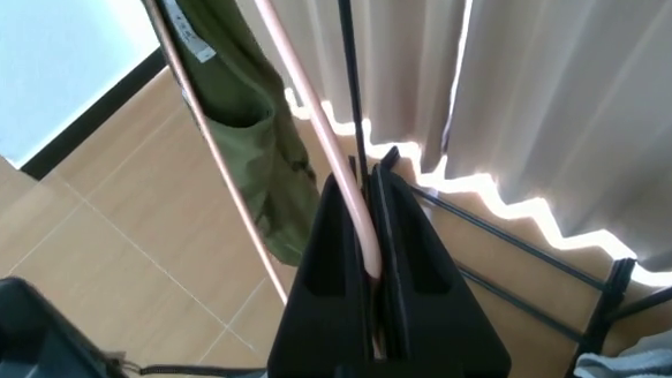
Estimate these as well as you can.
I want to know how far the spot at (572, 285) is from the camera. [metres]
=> 1.026 metres
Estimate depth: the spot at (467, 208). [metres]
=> 1.187 metres
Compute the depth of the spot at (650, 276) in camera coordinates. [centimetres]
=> 99.3 centimetres
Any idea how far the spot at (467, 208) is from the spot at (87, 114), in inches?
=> 58.5 inches
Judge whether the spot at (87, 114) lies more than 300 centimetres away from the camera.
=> nope
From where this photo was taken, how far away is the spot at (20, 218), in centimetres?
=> 148.3 centimetres
